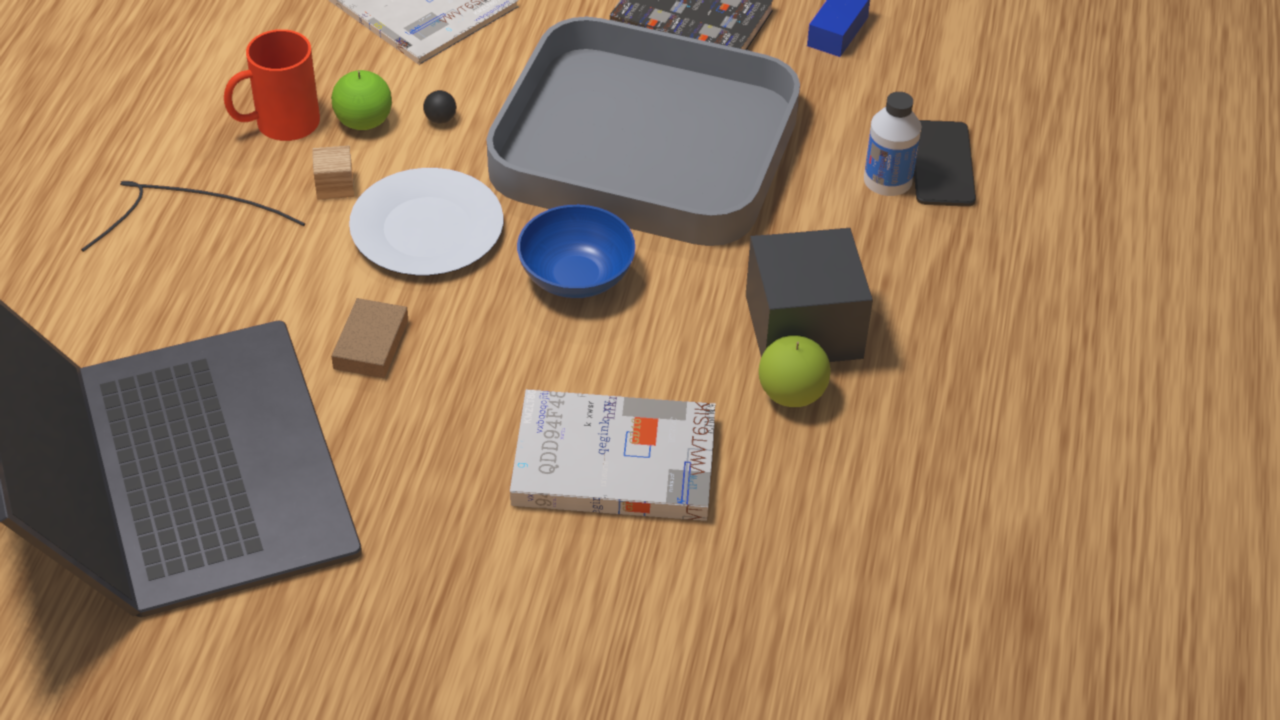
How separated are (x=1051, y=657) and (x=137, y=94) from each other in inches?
49.66

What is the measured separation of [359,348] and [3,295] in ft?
1.330

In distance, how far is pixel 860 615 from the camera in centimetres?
191.8

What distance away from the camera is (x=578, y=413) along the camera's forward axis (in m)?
2.050

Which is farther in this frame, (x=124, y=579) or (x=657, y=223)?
(x=657, y=223)

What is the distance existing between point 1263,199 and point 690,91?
681 millimetres

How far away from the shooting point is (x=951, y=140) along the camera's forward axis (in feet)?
7.756

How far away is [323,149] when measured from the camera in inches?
89.74

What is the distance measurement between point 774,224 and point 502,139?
0.335m

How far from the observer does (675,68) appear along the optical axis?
2.449 meters

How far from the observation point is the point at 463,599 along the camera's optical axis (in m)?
1.920

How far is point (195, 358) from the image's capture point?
6.900 feet

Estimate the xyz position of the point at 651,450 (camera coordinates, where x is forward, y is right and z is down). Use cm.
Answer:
(201.9, 1.2, 9.1)

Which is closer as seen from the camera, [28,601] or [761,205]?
[28,601]

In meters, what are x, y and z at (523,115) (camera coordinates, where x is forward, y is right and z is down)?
(2.385, -0.138, -0.290)

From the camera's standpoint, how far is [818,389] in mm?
2056

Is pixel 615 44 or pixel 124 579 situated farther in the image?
pixel 615 44
